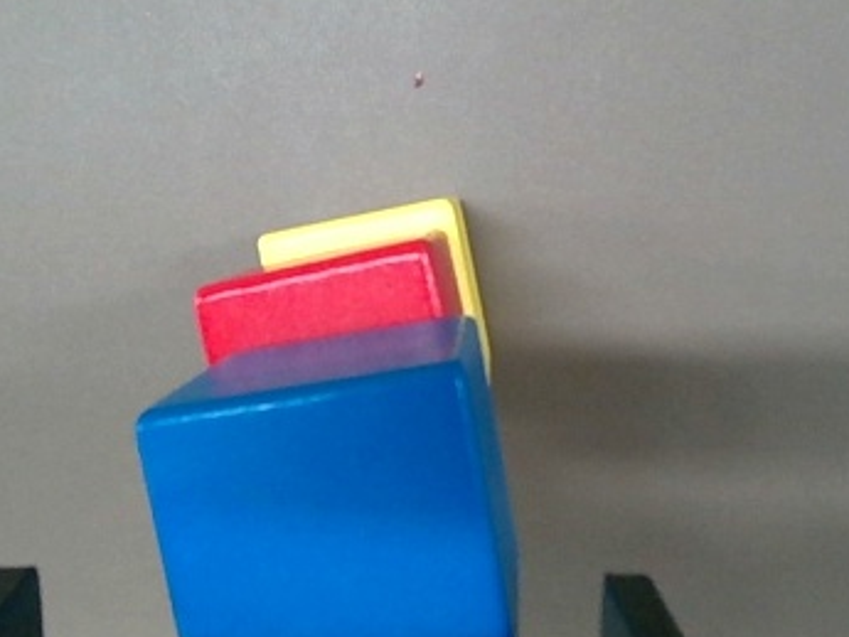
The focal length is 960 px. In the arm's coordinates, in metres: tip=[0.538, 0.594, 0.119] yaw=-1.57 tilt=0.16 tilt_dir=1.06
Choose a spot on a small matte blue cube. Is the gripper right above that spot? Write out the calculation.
Small matte blue cube: at (326, 470)
Going straight down, the gripper lands at: (332, 598)
Offset right in the image ≈ 0.005 m
Offset up in the image ≈ 0.029 m
Image right, in the arm's axes = (cos(yaw), sin(yaw)) = (cos(-1.57), sin(-1.57)) = (0.001, -1.000)
Image up, in the arm's axes = (-sin(yaw), cos(yaw)) = (1.000, 0.001)
Move = offset right × image right + offset up × image up = 0.005 × (0.001, -1.000) + 0.029 × (1.000, 0.001) = (0.029, -0.005) m
New position = tip + move = (0.538, 0.594) + (0.029, -0.005) = (0.567, 0.589) m
Length of the move = √(0.029² + (-0.005)²) = 0.029 m
Lined up (within 0.02 m)? 0.029 ≥ 0.02, so no
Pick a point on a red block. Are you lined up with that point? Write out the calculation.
Red block: at (397, 284)
Going straight down, the gripper lands at: (332, 598)
Offset right in the image ≈ 0.009 m
Offset up in the image ≈ 0.053 m
Image right, in the arm's axes = (cos(yaw), sin(yaw)) = (cos(-1.57), sin(-1.57)) = (0.001, -1.000)
Image up, in the arm's axes = (-sin(yaw), cos(yaw)) = (1.000, 0.001)
Move = offset right × image right + offset up × image up = 0.009 × (0.001, -1.000) + 0.053 × (1.000, 0.001) = (0.053, -0.009) m
New position = tip + move = (0.538, 0.594) + (0.053, -0.009) = (0.591, 0.585) m
Length of the move = √(0.053² + (-0.009)²) = 0.054 m
Lined up (within 0.02 m)? 0.054 ≥ 0.02, so no
